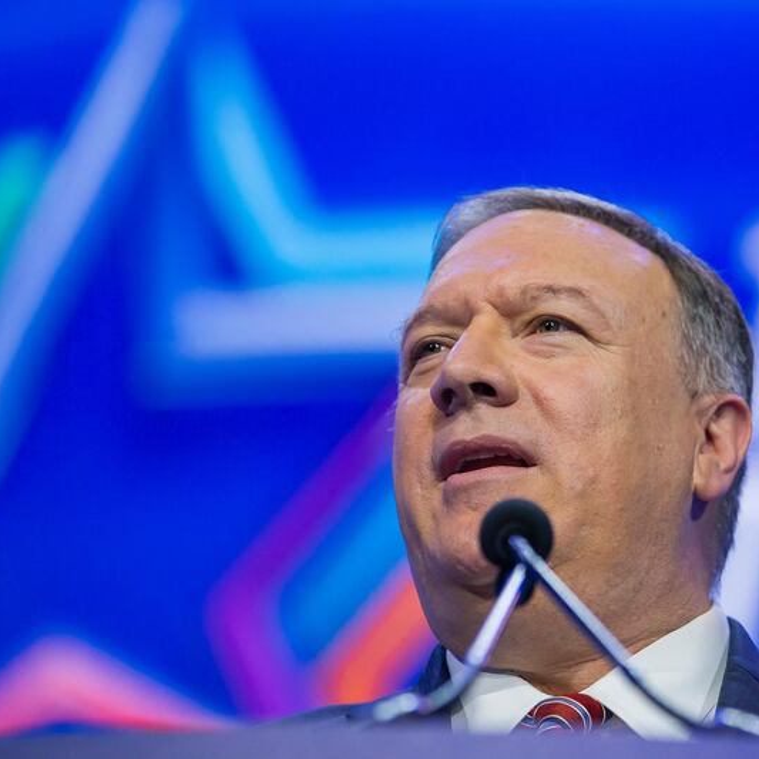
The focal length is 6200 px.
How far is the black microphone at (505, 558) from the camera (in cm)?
284.5
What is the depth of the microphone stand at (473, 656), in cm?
273.6
